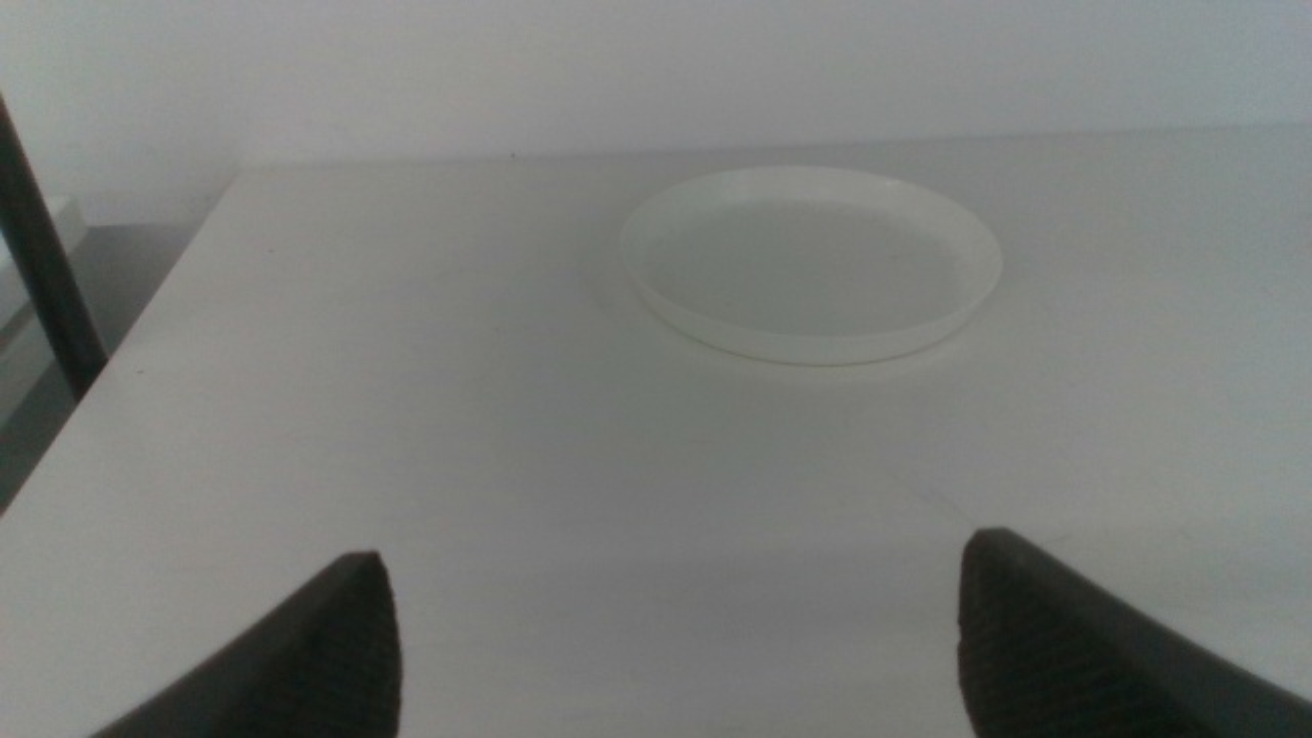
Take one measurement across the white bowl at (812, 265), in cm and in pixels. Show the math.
Physical size: about 18.3 cm
Edges: (626, 265), (1001, 265)
Size in the image = 1001 - 626 = 375 px
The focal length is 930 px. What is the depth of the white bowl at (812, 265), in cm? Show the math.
Depth = focal length * physical size / size in the image = 930 * 18.3 / 375 = 45.4 cm
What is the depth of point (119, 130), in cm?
57.5
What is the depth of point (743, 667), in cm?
27.5
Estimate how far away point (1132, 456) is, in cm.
35.1
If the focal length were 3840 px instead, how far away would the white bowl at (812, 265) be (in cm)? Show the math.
Depth = focal length * physical size / size in the image = 3840 * 18.3 / 375 = 187.4 cm
